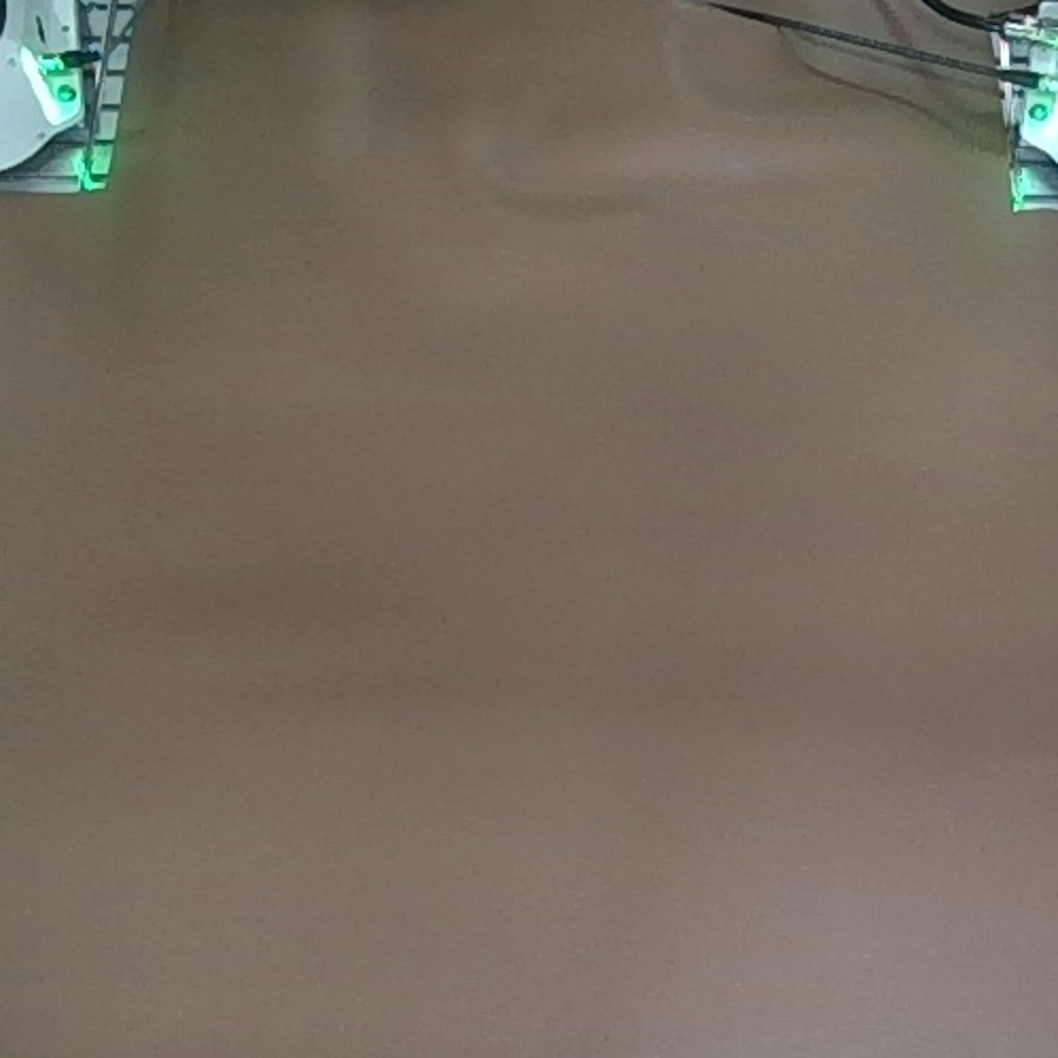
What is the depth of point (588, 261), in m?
1.210
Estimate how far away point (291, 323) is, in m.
1.206
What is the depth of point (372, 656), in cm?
110.7
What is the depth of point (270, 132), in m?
1.266
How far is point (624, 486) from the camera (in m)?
1.151
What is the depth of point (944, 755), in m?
1.080
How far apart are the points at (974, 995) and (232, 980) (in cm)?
54.9
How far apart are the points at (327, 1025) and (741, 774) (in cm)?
36.6
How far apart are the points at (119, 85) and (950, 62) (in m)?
0.773
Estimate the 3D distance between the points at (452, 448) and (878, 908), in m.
0.507
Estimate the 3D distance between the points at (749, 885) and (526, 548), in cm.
32.5
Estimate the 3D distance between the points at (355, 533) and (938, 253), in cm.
57.3
